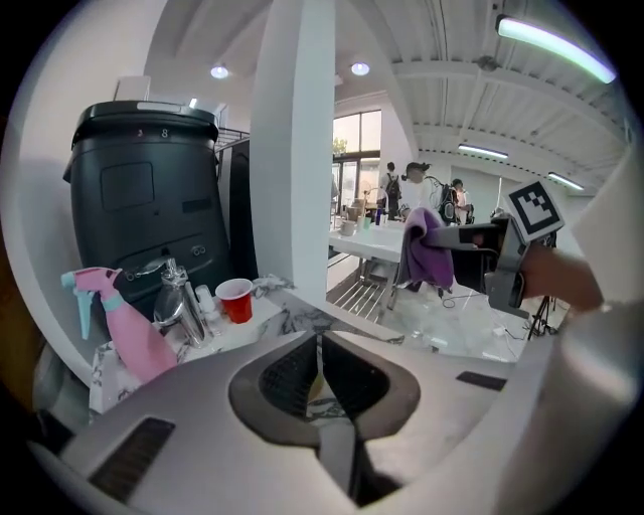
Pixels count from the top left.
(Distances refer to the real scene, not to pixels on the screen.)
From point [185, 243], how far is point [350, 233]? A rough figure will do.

Roughly 865mm.

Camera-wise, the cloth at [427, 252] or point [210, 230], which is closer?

Pretty sure it's the cloth at [427, 252].

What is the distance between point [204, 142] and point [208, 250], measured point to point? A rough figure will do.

About 402mm.

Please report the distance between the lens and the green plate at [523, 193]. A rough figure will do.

I don't see the green plate anywhere in the frame.

